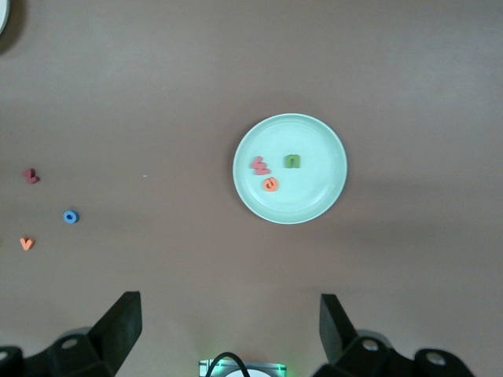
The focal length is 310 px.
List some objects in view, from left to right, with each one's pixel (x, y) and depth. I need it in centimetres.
1. orange letter: [271, 184]; 55.8 cm
2. turquoise plate: [288, 168]; 55.1 cm
3. green letter: [291, 160]; 54.7 cm

